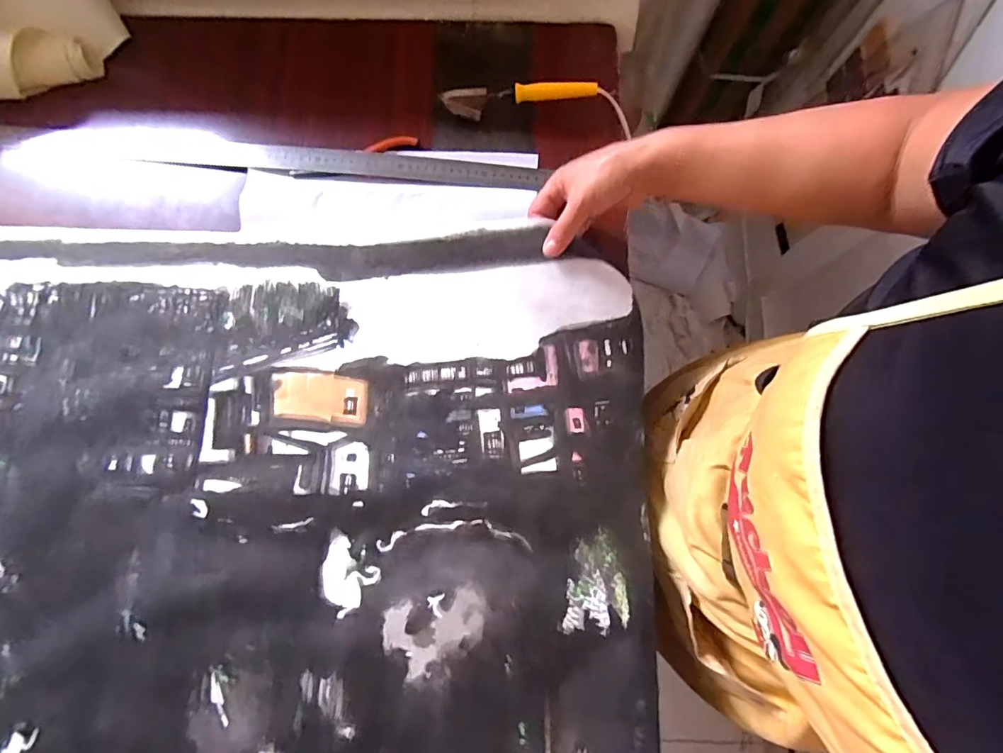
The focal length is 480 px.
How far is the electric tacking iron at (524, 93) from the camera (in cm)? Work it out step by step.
Edge pixels: (444, 106), (599, 92)
Real size across the line of sight ≈ 18.4 cm
Size in the image = sqrt((599 - 444)^2 + (106 - 92)^2) = 156 px
Depth = focal length * real size / size in the image = 480 * 18.4 / 156 = 56.6 cm
